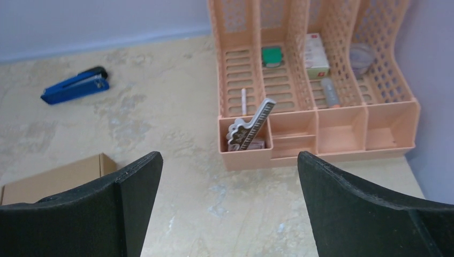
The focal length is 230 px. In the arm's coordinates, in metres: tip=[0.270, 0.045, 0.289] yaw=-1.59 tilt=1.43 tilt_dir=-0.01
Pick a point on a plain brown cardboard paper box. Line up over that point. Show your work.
Plain brown cardboard paper box: pixel (57, 180)
Where the gripper would land: (248, 225)
Offset right in the image ~ -0.329 m
Offset up in the image ~ 0.069 m
Image right, in the arm's axes = (cos(yaw), sin(yaw)) = (cos(-1.59), sin(-1.59)) = (-0.019, -1.000)
Image up, in the arm's axes = (-sin(yaw), cos(yaw)) = (1.000, -0.019)
Move = offset right * image right + offset up * image up = -0.329 * (-0.019, -1.000) + 0.069 * (1.000, -0.019) = (0.075, 0.328) m
New position = tip + move = (0.270, 0.045) + (0.075, 0.328) = (0.345, 0.373) m
Distance to move = sqrt(0.075**2 + 0.328**2) = 0.336 m
Already lined up (within 0.02 m)? 0.336 >= 0.02, so no
